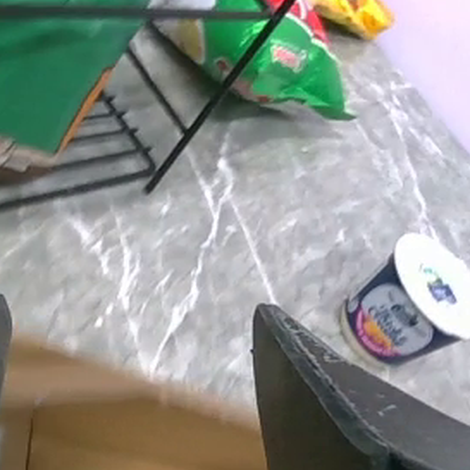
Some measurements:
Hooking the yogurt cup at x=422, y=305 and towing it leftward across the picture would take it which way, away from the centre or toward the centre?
Toward the centre.
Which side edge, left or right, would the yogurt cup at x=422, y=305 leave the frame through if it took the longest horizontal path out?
Left.
